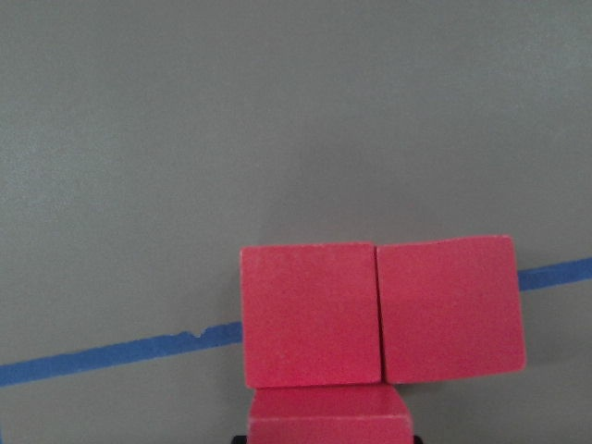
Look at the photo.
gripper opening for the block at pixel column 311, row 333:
4.9 centimetres.
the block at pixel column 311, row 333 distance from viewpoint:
15.4 centimetres.
